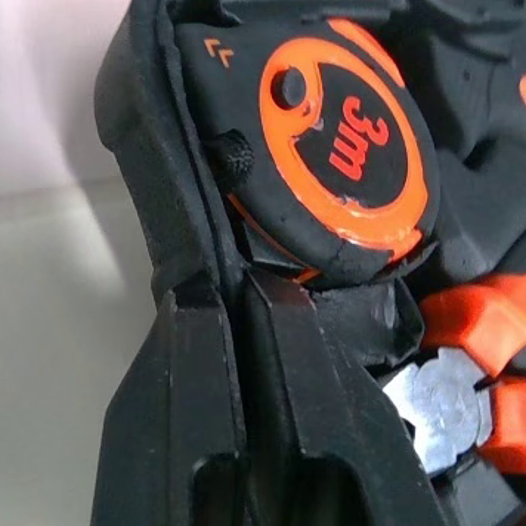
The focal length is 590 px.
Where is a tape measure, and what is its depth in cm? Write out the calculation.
Pixel: (313, 132)
Edges: (271, 25), (369, 278)
Apparent size = √((369 - 271)² + (278 - 25)²) = 271 px
Actual size ≈ 5.3 cm
Distance = focal length · actual size / apparent size = 590 · 5.3 / 271 = 11.5 cm
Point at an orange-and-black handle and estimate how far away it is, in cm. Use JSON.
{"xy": [486, 316], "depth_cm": 11.9}
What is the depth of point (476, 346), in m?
0.116
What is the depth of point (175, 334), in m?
0.075
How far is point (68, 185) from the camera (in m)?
0.159
